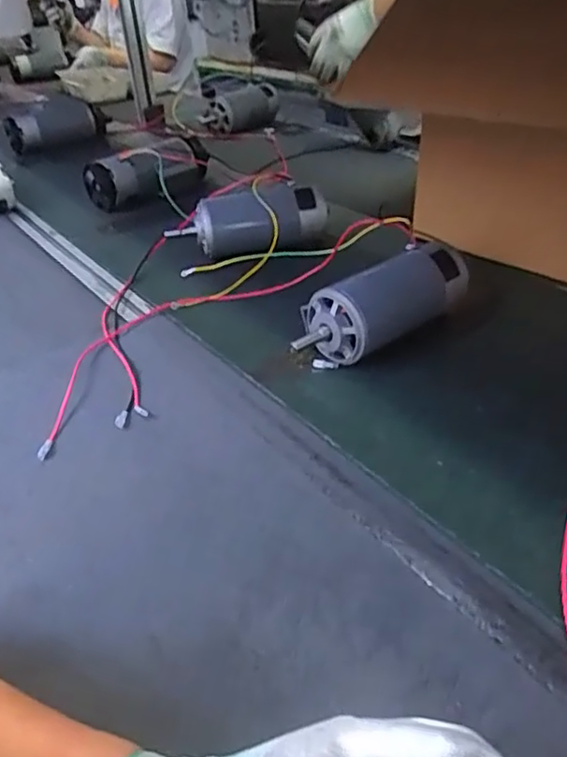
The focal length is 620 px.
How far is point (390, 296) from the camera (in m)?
0.64
